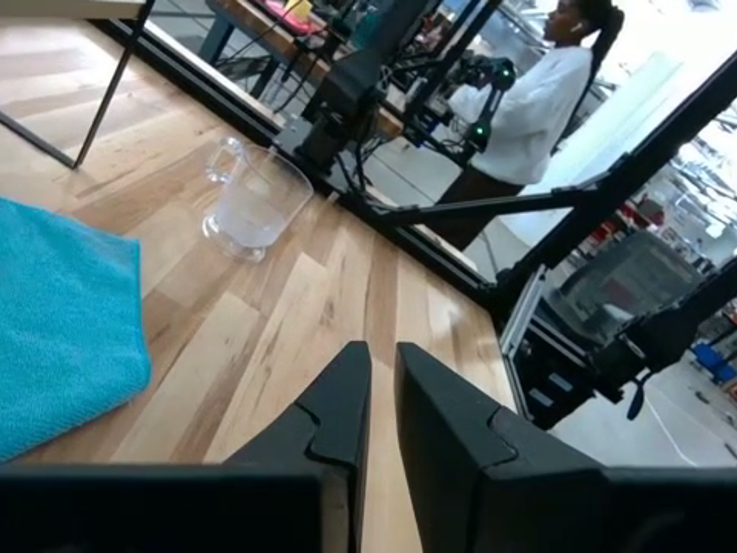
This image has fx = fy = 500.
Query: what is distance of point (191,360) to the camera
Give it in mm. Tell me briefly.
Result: I'd estimate 325 mm.
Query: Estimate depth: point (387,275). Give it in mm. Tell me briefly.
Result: Somewhere near 650 mm.
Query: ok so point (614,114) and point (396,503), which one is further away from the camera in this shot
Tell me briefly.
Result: That would be point (614,114).
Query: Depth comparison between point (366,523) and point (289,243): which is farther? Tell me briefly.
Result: Looks like point (289,243).
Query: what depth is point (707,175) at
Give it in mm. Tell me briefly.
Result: Roughly 4135 mm from the viewpoint.
